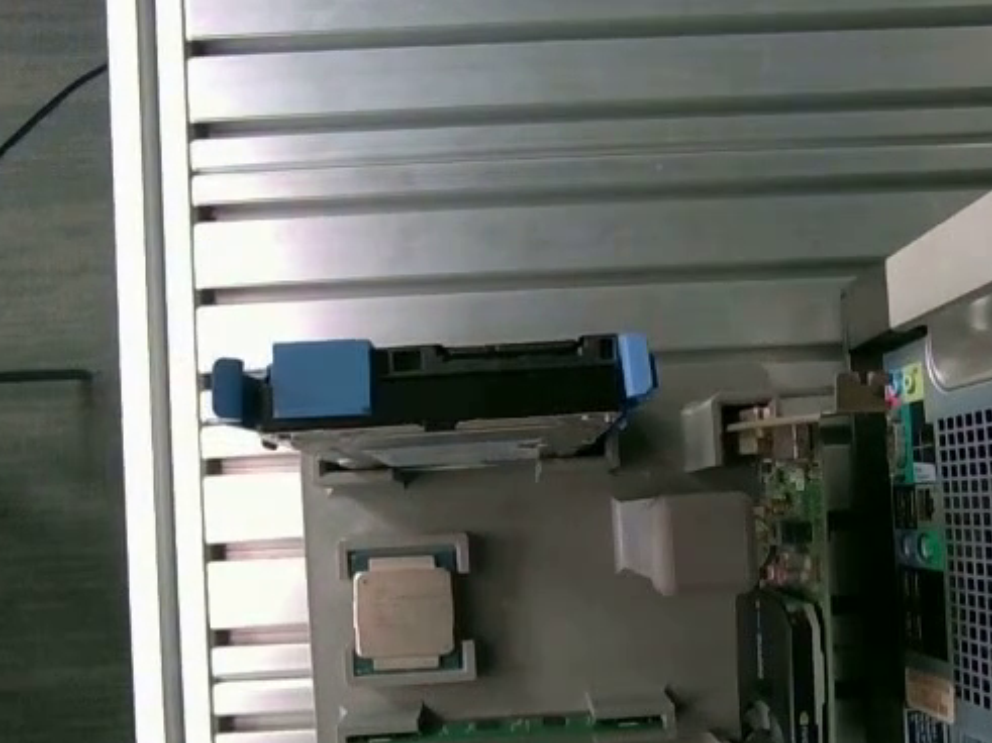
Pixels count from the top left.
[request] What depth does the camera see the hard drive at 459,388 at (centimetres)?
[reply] ~21.6 cm
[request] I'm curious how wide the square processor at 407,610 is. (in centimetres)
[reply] ~4.4 cm
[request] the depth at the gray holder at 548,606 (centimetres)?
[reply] ~36.2 cm
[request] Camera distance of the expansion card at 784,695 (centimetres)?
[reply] ~29.5 cm
